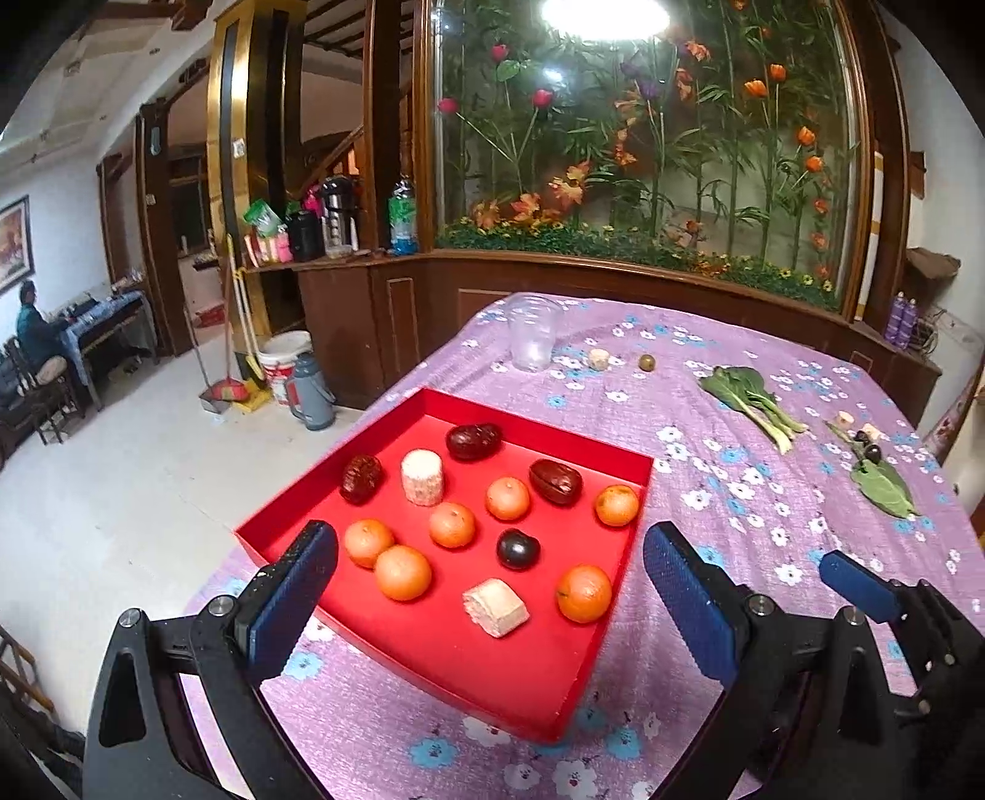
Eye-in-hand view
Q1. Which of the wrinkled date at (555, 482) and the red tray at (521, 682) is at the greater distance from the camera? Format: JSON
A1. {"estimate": "wrinkled date"}

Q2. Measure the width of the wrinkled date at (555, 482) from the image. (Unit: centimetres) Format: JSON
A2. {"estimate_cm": 3}

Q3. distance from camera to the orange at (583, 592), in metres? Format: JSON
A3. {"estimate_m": 0.20}

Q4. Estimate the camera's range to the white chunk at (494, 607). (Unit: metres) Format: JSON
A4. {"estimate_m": 0.19}

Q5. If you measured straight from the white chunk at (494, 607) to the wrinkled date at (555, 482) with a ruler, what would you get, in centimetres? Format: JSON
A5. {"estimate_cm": 12}

